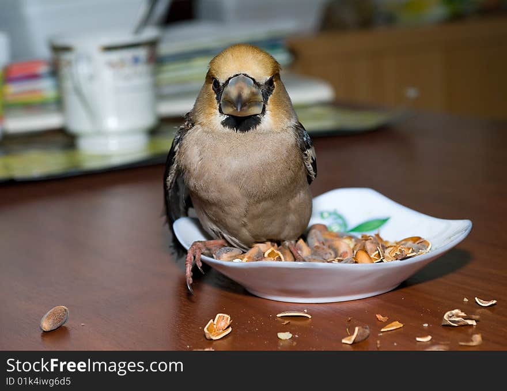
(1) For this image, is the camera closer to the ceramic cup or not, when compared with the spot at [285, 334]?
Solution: nope
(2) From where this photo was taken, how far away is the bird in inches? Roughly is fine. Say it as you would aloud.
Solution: twenty inches
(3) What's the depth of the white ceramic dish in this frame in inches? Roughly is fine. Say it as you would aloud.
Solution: eighteen inches
